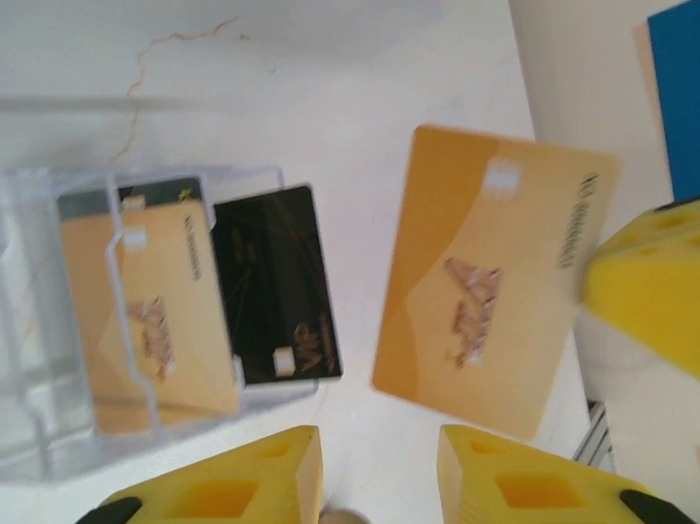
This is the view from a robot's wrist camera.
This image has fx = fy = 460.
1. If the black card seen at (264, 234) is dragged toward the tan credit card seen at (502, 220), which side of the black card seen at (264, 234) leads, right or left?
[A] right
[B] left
A
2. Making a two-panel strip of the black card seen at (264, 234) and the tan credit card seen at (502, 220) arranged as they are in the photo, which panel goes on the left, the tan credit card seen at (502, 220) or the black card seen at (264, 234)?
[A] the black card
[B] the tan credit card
A
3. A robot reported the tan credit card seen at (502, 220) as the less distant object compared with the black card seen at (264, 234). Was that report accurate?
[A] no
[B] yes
B
